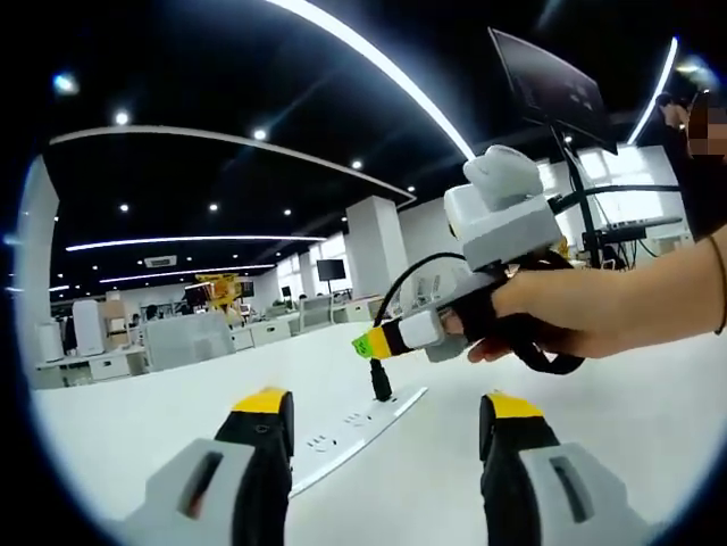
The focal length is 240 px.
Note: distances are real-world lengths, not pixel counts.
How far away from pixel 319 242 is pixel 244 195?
2.892 m

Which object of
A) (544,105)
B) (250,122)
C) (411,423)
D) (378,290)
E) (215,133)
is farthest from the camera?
(378,290)

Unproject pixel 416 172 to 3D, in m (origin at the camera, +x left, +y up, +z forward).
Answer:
(-0.639, 1.999, 4.123)

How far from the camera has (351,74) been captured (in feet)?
5.734

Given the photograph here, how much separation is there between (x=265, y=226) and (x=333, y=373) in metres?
5.417

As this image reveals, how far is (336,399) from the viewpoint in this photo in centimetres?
25.3

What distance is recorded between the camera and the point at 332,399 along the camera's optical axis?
0.253m

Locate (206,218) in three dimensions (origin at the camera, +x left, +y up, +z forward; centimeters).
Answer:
(346.8, 120.3, 368.9)

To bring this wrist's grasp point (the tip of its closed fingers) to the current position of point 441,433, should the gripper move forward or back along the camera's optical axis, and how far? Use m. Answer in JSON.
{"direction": "forward", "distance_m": 0.029}

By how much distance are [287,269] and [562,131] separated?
6298mm

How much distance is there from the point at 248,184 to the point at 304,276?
3191 millimetres

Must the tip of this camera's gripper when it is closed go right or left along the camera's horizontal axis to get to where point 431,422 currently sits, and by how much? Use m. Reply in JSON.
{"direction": "right", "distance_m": 0.044}

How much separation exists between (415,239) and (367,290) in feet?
6.320

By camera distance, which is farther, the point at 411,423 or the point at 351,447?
the point at 411,423

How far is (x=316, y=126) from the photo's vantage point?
2460 mm

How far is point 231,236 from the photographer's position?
4.461m

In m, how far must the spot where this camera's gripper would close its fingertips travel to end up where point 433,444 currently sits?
0.083

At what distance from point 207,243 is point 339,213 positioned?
3.228 metres

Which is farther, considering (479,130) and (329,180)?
(329,180)

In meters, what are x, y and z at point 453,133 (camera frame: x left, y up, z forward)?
(-0.913, 1.857, 2.545)

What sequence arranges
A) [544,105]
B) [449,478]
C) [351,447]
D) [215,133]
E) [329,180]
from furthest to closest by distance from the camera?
[329,180]
[215,133]
[544,105]
[351,447]
[449,478]

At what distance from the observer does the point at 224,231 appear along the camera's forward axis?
14.539 ft

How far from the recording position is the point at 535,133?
2818 mm

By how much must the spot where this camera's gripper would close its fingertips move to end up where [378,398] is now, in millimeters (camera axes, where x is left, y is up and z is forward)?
(1, -70, 99)

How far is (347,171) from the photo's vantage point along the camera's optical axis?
3.323 metres

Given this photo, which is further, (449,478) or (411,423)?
(411,423)

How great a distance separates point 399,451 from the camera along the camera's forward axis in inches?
5.64
